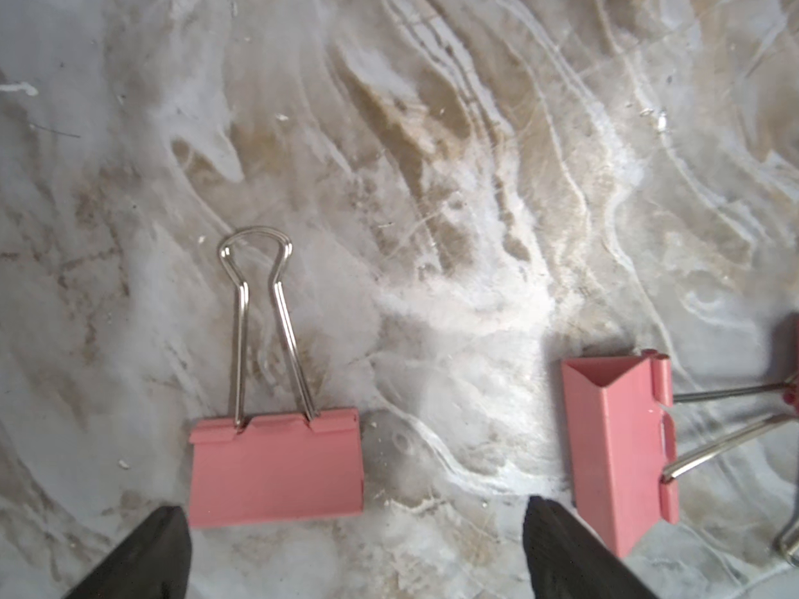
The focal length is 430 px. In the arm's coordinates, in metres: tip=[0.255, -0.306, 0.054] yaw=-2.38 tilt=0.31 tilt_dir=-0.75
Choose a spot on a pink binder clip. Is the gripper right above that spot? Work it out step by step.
Pink binder clip: pixel (277, 466)
Where the gripper would land: (359, 442)
Error right in the image ≈ -0.023 m
Error up in the image ≈ -0.006 m
Image right, in the arm's axes = (cos(yaw), sin(yaw)) = (cos(-2.38), sin(-2.38)) = (-0.724, -0.690)
Image up, in the arm's axes = (-sin(yaw), cos(yaw)) = (0.690, -0.724)
Move = error right × image right + error up × image up = -0.023 × (-0.724, -0.690) + (-0.006) × (0.690, -0.724) = (0.013, 0.020) m
Goal = tip + move = (0.255, -0.306) + (0.013, 0.020) = (0.268, -0.286) m
Length of the move = √(0.013² + 0.020²) = 0.024 m
Lined up (within 0.02 m)? 0.024 ≥ 0.02, so no
